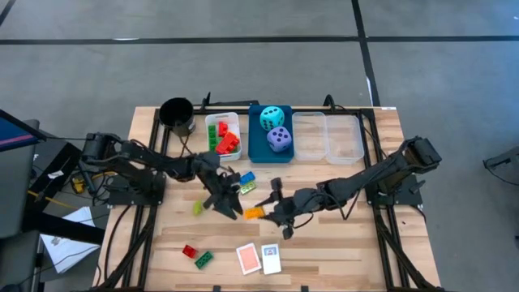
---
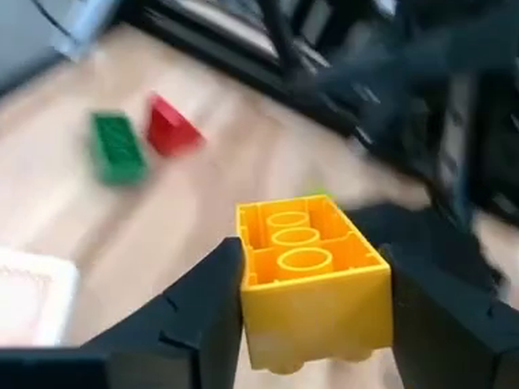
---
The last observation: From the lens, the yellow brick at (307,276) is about 3.5 inches away.
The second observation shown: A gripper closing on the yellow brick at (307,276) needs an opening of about 1.2 inches.
